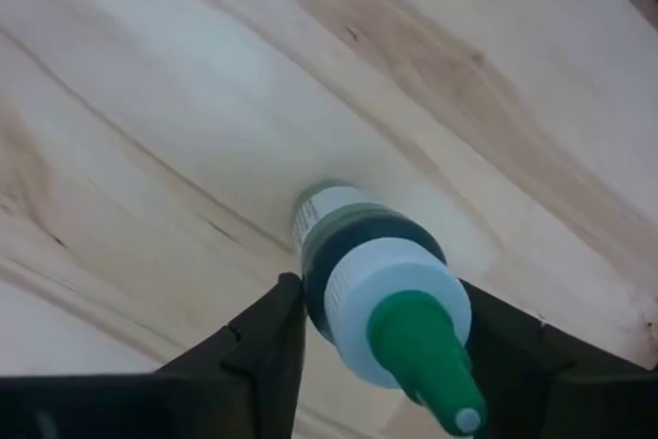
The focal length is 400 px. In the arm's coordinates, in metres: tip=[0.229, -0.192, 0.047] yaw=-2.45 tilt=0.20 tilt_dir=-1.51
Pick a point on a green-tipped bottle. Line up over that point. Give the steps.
Green-tipped bottle: at (367, 291)
Where the gripper would land: (371, 287)
Offset right in the image ~ -0.008 m
Offset up in the image ~ 0.012 m
Image right, in the arm's axes = (cos(yaw), sin(yaw)) = (cos(-2.45), sin(-2.45)) = (-0.770, -0.638)
Image up, in the arm's axes = (-sin(yaw), cos(yaw)) = (0.638, -0.770)
Move = offset right * image right + offset up * image up = -0.008 * (-0.770, -0.638) + 0.012 * (0.638, -0.770) = (0.014, -0.004) m
Target = tip + move = (0.229, -0.192) + (0.014, -0.004) = (0.243, -0.196) m
Distance to move = sqrt(0.014**2 + (-0.004)**2) = 0.015 m
Lined up to begin with (within 0.02 m)? 0.015 < 0.02, so yes
